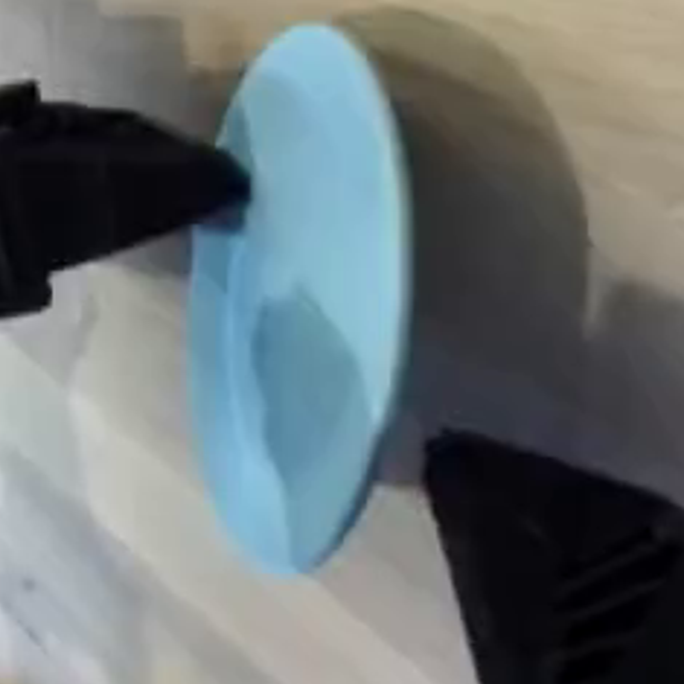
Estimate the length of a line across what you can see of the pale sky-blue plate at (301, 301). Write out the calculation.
Actual size ≈ 11.2 cm
Opposite edges: (299, 27), (299, 571)
Size in the image = 571 - 27 = 544 px
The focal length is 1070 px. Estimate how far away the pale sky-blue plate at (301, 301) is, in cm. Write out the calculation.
Distance from the camera = focal length · actual size / size in the image = 1070 · 11.2 / 544 = 22.0 cm
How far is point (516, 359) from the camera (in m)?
0.22
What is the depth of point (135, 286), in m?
0.32
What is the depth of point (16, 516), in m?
0.42
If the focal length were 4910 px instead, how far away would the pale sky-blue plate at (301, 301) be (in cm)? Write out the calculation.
Distance from the camera = focal length · actual size / size in the image = 4910 · 11.2 / 544 = 101.1 cm
